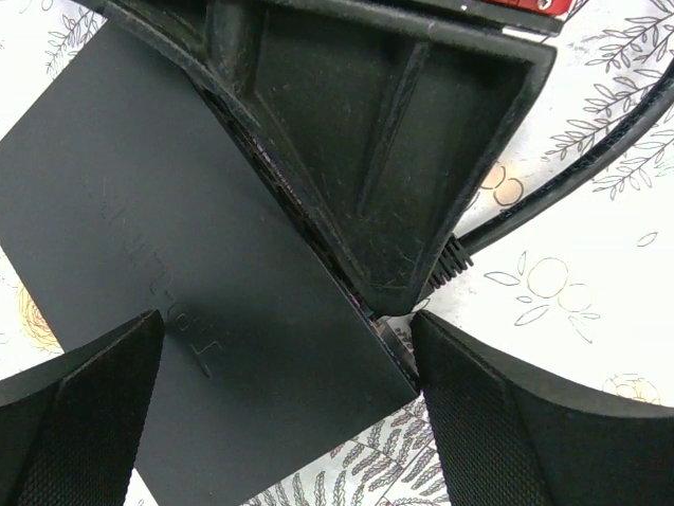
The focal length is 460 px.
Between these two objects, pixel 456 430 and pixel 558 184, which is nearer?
pixel 456 430

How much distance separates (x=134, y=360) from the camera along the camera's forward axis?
0.386 feet

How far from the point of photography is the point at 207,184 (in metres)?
0.142

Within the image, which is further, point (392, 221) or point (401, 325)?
point (401, 325)

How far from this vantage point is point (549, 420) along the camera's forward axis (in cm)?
7.3

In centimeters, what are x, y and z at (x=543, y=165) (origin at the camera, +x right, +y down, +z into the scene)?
(6.3, -2.7, 14.6)

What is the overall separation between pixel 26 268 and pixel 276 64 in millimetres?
126

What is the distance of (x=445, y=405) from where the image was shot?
12.0 centimetres

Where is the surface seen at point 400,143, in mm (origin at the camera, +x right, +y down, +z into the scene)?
(14, -25, 108)

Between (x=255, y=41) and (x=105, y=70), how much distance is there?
0.266 ft

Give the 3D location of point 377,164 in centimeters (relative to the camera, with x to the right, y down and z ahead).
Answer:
(0.9, -2.1, 11.0)

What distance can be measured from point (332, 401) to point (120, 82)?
0.411 ft

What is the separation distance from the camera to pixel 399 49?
9.8cm

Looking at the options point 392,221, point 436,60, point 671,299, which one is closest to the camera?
point 436,60

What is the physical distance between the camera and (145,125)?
0.145 meters

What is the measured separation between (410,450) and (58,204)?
0.151m

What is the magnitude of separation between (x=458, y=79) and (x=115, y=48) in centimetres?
11.6

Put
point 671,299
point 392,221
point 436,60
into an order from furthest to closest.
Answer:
point 671,299 → point 392,221 → point 436,60

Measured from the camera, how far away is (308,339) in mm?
137

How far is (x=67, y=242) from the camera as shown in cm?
15.5

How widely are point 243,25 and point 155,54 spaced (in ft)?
0.222

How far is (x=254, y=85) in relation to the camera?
0.104 m
